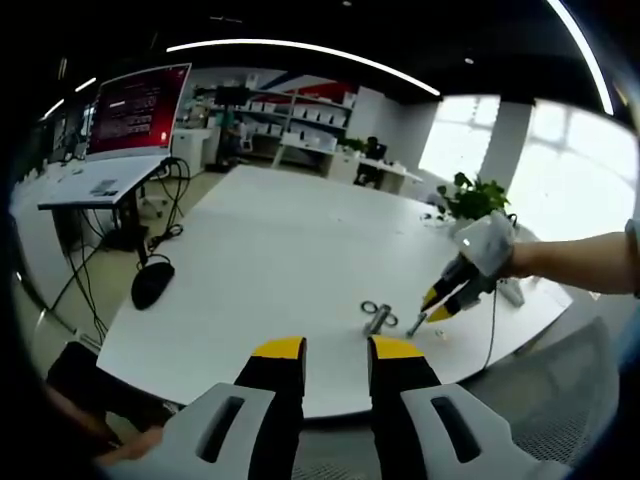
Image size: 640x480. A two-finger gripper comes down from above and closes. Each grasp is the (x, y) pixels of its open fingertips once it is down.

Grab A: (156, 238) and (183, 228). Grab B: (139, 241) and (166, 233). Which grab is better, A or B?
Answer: A

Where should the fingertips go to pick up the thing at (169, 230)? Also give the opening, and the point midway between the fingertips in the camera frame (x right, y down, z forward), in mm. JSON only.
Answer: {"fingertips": [[163, 228], [182, 238]], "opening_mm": 83, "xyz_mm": [-396, -25, 413]}

